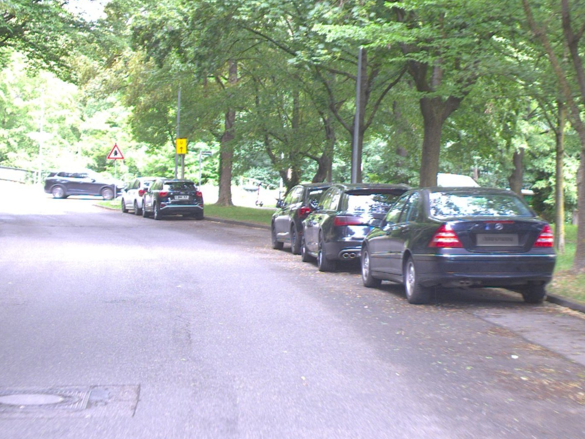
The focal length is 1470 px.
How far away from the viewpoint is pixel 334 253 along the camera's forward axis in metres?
23.5

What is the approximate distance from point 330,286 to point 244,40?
92.3ft

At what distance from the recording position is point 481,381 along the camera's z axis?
11.1 metres

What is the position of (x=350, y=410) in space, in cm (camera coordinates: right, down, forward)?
(38, 126, 974)

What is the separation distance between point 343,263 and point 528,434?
14925mm

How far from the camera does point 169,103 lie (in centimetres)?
6043

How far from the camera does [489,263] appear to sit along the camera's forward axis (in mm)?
16814

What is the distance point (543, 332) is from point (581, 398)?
4476mm

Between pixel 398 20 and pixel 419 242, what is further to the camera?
pixel 398 20

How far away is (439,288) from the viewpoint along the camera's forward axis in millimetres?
17282

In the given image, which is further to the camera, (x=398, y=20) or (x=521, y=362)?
(x=398, y=20)

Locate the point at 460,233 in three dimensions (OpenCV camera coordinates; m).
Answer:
(1.93, 0.15, 16.92)

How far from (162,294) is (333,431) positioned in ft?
34.8

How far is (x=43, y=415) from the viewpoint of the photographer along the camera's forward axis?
31.0 feet

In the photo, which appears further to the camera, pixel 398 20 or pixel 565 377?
pixel 398 20

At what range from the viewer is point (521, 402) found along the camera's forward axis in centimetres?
1005

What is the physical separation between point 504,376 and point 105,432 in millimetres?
3765

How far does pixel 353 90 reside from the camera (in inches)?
1958

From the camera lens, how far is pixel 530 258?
55.4ft

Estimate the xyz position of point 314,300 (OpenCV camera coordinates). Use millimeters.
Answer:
(284, 1018, 18649)

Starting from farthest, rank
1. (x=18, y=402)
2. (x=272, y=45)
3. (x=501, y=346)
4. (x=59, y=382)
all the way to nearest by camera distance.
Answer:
1. (x=272, y=45)
2. (x=501, y=346)
3. (x=59, y=382)
4. (x=18, y=402)

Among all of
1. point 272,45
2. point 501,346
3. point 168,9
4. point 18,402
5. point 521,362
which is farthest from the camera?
point 168,9

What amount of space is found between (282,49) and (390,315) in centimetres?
3162
